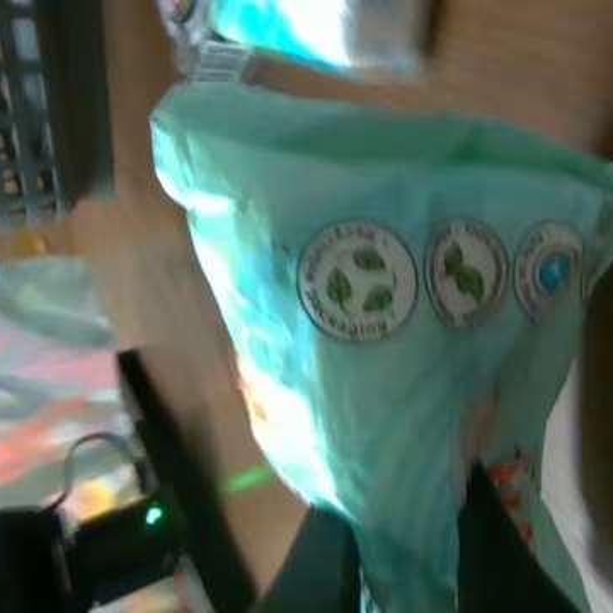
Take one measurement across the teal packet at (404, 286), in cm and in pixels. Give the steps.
Actual size ~ 5.9 cm
Endpoints: (364, 571), (429, 116)
Size in pixels = sqrt((429 - 364)**2 + (571 - 116)**2) = 460 px
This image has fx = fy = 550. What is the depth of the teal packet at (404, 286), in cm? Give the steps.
Distance = focal length * actual size / size in pixels = 550 * 5.9 / 460 = 7.1 cm
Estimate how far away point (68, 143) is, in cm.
43.9
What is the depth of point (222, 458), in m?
0.364
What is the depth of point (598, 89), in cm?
10.2
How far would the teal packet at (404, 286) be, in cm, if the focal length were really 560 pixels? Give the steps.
Distance = focal length * actual size / size in pixels = 560 * 5.9 / 460 = 7.2 cm
